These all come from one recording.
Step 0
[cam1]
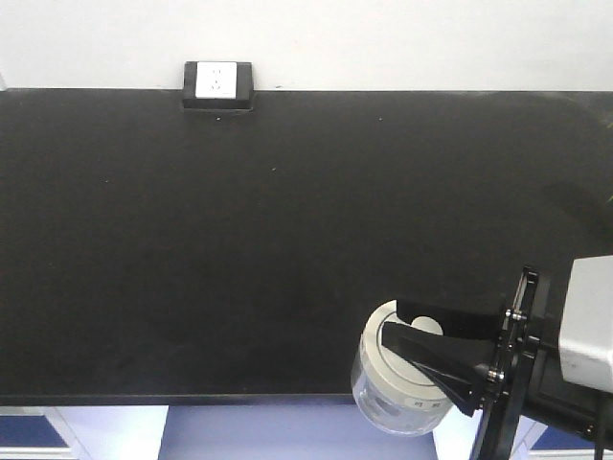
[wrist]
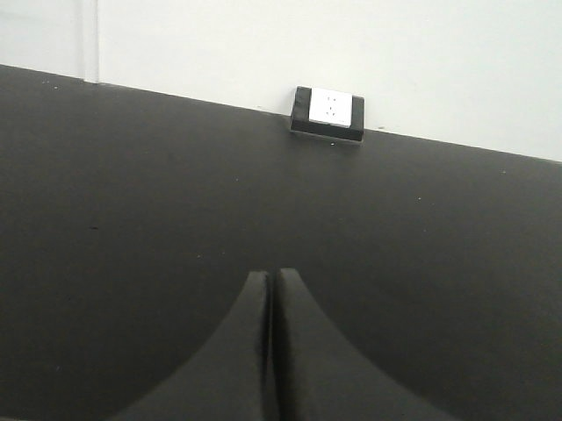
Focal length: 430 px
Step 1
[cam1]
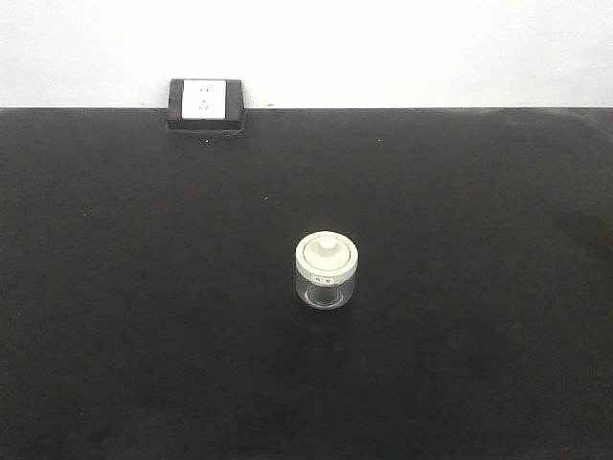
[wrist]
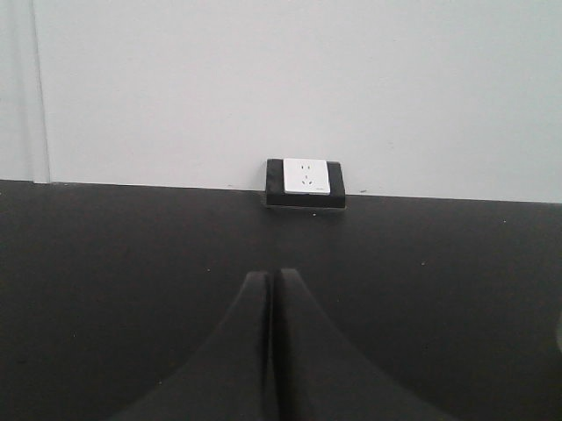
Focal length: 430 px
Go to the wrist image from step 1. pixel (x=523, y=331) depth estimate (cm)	47
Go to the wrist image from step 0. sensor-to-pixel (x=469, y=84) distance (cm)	89
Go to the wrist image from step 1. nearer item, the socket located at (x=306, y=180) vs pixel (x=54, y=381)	pixel (x=54, y=381)
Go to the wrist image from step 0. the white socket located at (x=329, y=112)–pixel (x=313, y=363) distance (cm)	82
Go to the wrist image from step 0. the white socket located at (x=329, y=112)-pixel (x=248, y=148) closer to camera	pixel (x=248, y=148)
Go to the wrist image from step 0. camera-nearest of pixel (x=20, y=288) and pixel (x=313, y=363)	pixel (x=313, y=363)
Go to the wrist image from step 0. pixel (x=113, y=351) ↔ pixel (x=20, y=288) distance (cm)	11
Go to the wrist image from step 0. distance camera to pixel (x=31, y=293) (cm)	39
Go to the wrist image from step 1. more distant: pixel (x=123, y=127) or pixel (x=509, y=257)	pixel (x=123, y=127)
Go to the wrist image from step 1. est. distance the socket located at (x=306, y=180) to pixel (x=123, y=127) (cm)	36
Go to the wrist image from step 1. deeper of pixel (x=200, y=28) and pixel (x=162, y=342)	pixel (x=200, y=28)
